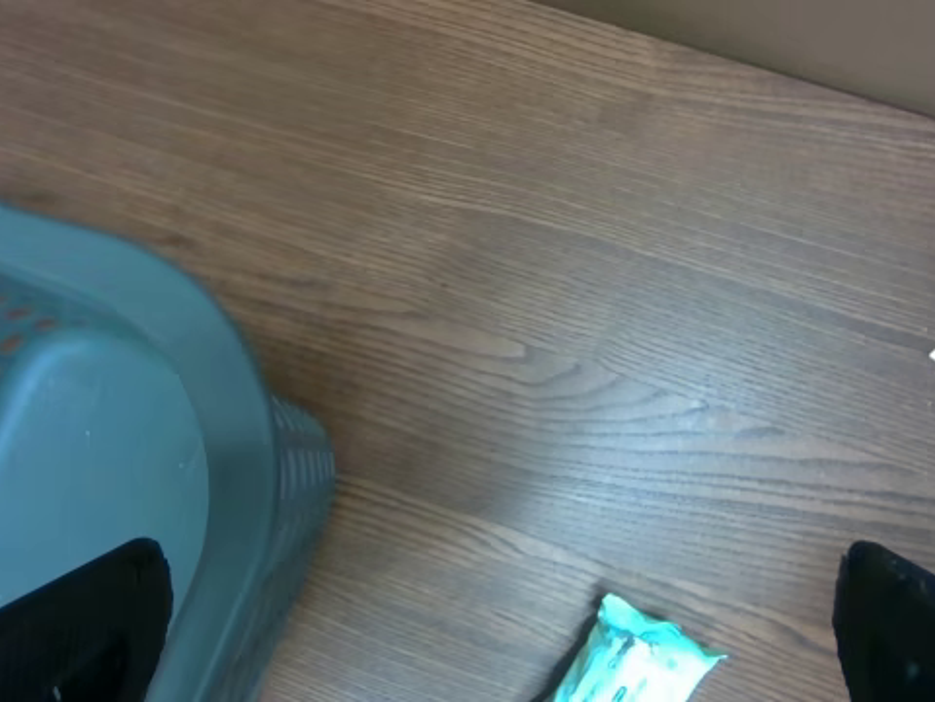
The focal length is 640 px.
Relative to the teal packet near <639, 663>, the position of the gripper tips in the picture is higher.
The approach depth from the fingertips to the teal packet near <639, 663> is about 19.2 cm.
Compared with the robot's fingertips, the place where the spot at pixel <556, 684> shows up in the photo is lower.
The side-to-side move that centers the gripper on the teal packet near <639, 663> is 9.0 cm right.
